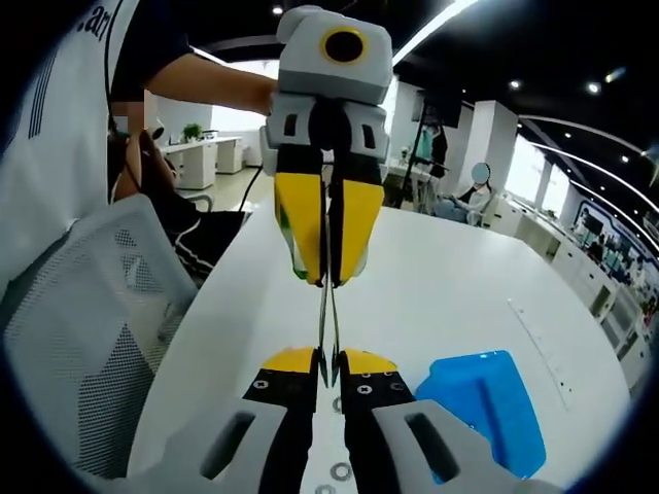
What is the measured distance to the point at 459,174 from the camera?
149.20 inches

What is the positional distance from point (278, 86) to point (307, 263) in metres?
0.123

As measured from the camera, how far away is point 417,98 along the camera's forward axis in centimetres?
153.6

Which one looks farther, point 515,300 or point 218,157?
point 218,157

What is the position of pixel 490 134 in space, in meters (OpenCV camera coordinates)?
(2.849, -2.108, 2.689)

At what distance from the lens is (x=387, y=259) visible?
16.51 inches

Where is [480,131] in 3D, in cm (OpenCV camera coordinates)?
(282.7, -229.5, 294.0)

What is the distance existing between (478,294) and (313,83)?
43.8cm

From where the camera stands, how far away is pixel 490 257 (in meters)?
0.517

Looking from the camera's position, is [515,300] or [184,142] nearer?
[515,300]

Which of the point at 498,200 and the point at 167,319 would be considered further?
the point at 498,200

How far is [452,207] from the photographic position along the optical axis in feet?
6.369

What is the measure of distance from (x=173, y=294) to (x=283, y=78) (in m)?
0.279

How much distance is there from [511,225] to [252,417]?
3.420m

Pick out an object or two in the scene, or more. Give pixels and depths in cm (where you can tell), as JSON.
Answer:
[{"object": "thin metal tweezers", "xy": [321, 319]}, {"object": "blue plastic container", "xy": [484, 411]}, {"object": "white table", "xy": [432, 298], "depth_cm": 33.3}]

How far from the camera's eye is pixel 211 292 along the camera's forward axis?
272 mm

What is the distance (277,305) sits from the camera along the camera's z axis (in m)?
0.278

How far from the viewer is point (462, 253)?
0.505 m
